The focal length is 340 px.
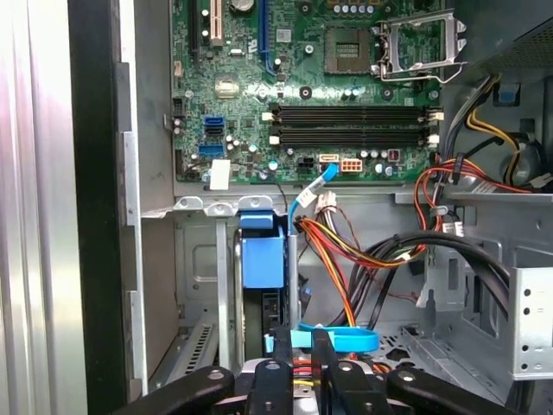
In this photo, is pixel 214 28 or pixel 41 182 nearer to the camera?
pixel 214 28

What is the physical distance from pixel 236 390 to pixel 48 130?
12.90 inches

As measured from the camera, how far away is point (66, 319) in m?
0.336

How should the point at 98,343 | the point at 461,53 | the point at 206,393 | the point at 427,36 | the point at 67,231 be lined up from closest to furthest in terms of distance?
the point at 206,393 < the point at 98,343 < the point at 461,53 < the point at 427,36 < the point at 67,231

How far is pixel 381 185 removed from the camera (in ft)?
1.075

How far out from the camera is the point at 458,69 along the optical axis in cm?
29.1

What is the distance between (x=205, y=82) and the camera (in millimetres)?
307

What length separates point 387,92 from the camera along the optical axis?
31.2 centimetres

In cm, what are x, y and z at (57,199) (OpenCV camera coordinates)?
(-21.3, -1.3, 32.9)

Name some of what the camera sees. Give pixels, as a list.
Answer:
- blue flat cable [341,340]

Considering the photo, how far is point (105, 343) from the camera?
0.160m

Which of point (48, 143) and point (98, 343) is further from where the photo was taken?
point (48, 143)

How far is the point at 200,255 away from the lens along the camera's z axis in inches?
13.00

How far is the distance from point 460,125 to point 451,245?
0.123 meters

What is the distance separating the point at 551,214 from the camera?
0.194 metres

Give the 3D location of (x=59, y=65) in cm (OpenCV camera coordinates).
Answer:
(-20.6, -13.9, 32.1)

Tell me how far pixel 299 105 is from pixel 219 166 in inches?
4.14

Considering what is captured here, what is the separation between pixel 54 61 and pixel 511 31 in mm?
385
